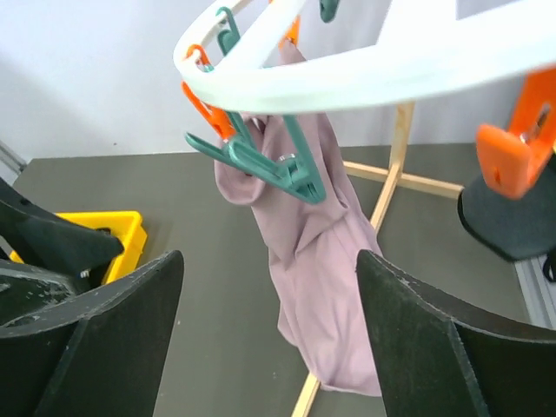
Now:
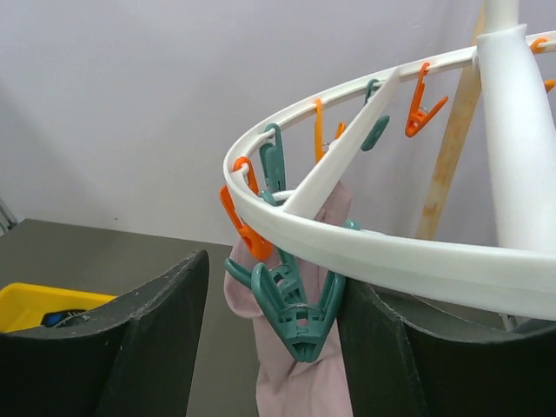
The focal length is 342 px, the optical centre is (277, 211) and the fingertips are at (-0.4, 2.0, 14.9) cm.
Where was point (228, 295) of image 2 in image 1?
[221, 188]
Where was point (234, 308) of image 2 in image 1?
[231, 199]
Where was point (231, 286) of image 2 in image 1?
[222, 178]
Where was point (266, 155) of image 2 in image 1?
[223, 41]
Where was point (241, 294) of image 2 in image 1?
[234, 185]
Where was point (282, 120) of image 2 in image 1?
[234, 4]
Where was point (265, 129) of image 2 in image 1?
[215, 14]
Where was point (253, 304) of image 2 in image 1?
[247, 193]
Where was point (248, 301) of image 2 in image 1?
[243, 190]
